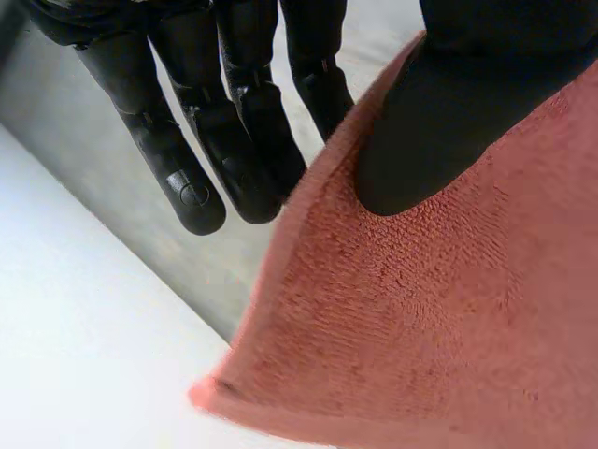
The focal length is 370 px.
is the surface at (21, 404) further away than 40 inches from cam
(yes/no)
No.

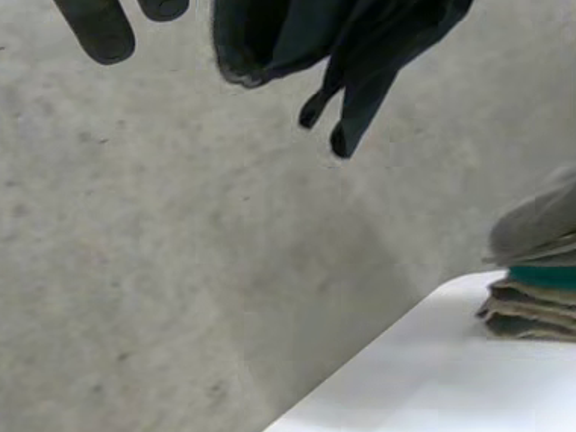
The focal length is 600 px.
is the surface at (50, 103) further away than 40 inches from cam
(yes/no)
No.

